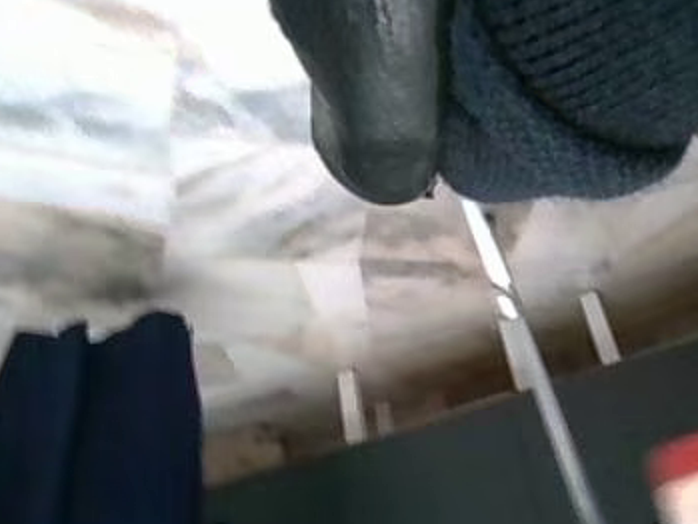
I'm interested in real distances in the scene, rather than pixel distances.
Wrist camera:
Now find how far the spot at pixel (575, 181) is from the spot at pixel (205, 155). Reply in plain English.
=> I'd say 114.5 cm.
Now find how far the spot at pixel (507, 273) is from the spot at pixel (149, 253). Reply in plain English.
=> I'd say 62.5 cm.
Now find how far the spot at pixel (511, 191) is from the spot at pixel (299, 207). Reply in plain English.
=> I'd say 124.4 cm.
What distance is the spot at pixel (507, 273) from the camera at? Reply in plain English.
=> It's roughly 105.8 cm from the lens.
